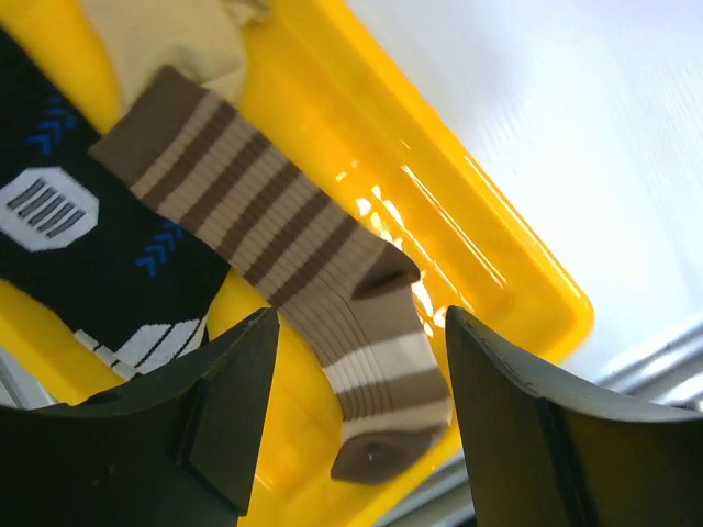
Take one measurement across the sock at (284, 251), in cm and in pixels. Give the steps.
Actual span ≈ 25.5 cm
Edge pixels: (156, 79), (429, 446)
Span in the image = √((429 − 156)² + (446 − 79)²) = 457 px
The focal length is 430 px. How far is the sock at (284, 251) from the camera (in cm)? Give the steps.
Distance from the camera = focal length × actual span / span in the image = 430 × 25.5 / 457 = 24.0 cm
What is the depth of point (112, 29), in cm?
24.0
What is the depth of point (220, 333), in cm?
28.2
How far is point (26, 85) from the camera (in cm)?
24.1
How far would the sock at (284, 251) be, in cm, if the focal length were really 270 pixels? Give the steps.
Distance from the camera = focal length × actual span / span in the image = 270 × 25.5 / 457 = 15.1 cm
